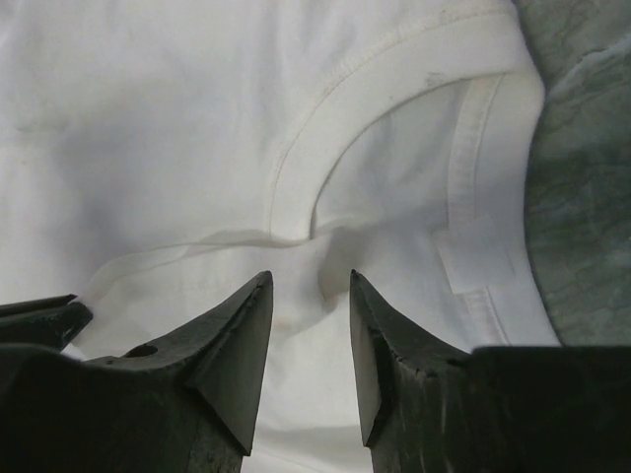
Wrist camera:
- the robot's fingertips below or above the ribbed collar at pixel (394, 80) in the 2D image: below
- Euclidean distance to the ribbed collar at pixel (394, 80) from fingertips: 88 mm
